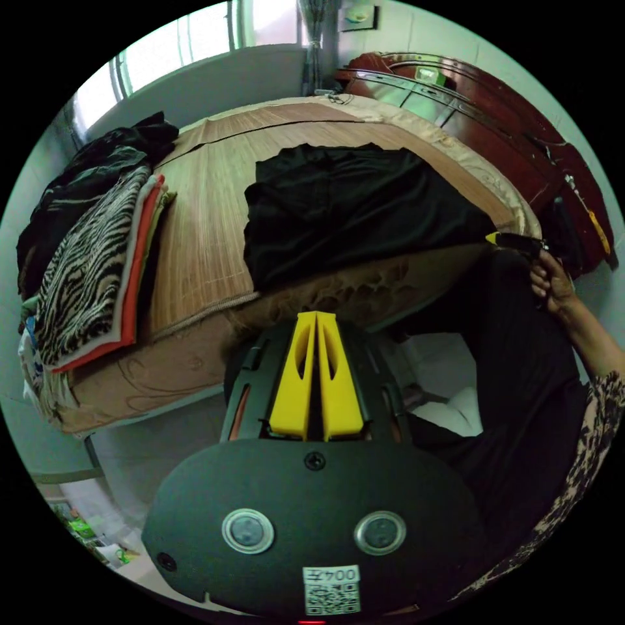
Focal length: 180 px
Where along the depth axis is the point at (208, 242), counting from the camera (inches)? 10.1 in.
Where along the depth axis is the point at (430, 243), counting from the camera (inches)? 10.1 in.
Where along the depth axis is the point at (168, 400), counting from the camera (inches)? 11.3 in.
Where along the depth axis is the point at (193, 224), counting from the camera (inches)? 10.9 in.
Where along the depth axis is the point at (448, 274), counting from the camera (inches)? 13.3 in.
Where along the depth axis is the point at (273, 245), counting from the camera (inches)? 9.1 in.
